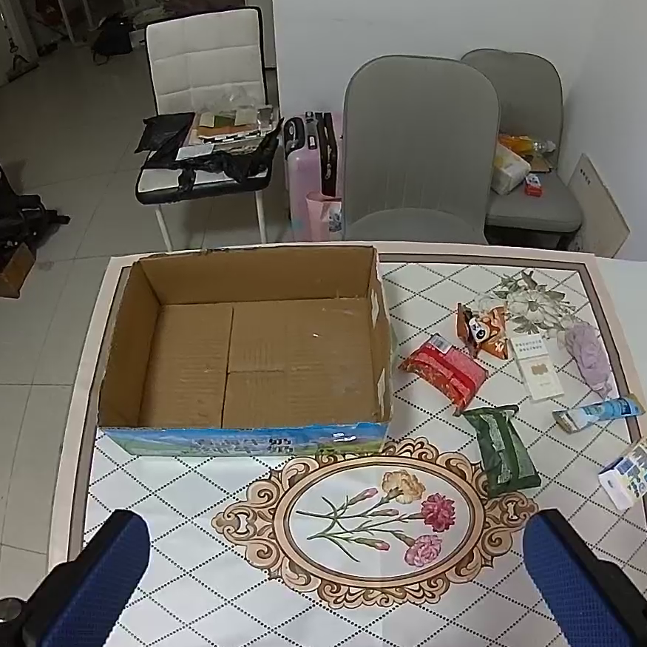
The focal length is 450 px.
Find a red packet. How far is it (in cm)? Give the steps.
Pixel: (443, 371)
Edges: (416, 347), (477, 393)
Span in the image = sqrt((477 - 416)^2 + (393 - 347)^2) = 76 px
Physical span ≈ 10.1 cm
Depth = focal length * physical span / span in the image = 450 * 10.1 / 76 = 59.8 cm
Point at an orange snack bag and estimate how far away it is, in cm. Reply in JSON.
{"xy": [483, 331], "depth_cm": 59.3}
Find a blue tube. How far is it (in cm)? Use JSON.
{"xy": [597, 411], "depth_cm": 55.7}
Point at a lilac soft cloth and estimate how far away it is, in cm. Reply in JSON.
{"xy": [587, 353], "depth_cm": 62.4}
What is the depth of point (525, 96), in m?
1.13
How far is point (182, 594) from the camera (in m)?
0.47
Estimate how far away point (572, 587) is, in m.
0.09
